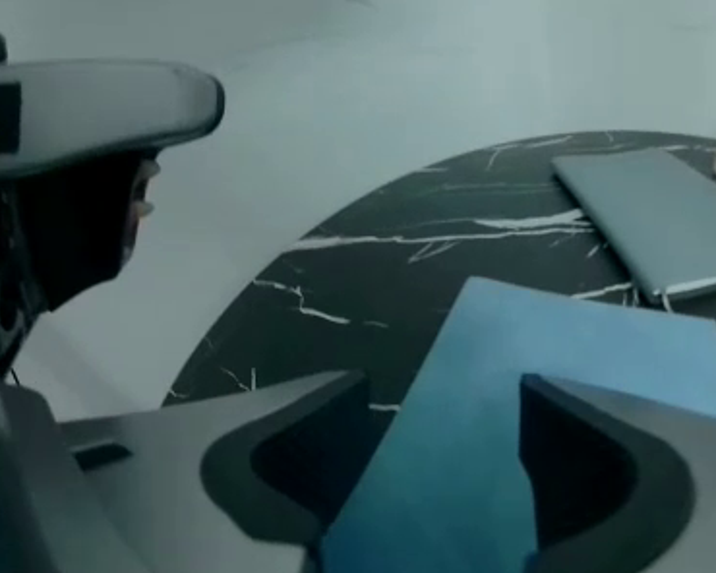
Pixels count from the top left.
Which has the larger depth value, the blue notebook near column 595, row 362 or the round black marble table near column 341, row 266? The more distant is the round black marble table.
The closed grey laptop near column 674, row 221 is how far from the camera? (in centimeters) Close to 12.9 cm.
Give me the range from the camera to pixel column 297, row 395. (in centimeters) It's about 9.7 cm away.
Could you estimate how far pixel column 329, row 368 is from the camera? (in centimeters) 18.6 cm, roughly.
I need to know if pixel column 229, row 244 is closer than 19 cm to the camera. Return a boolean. False
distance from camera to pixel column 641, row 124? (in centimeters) Around 28.6 cm.
